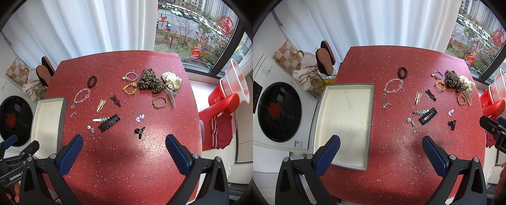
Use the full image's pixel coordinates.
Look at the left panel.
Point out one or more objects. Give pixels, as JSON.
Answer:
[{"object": "window", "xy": [197, 31]}]

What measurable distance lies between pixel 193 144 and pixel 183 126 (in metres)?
0.085

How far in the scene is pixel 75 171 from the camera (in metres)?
0.275

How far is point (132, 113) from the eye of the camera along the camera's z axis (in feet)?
1.121

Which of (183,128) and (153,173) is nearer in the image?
(153,173)

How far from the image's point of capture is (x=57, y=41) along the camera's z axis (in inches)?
17.54

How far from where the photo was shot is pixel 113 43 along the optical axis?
0.523 m

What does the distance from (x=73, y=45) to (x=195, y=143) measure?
856 millimetres

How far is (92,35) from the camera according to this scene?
18.20 inches

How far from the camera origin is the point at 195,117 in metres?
0.314

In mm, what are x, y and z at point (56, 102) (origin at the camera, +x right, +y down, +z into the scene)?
(-323, -26, 384)

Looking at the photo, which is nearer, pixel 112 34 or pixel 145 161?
pixel 145 161

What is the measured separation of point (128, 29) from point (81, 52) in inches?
13.50

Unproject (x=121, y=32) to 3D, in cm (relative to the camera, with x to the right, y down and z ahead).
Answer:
(-1.6, -42.9, 43.2)

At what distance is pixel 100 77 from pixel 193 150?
49.2cm

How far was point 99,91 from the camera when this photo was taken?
388 millimetres

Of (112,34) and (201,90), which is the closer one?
(112,34)

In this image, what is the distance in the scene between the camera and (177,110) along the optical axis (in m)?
0.333
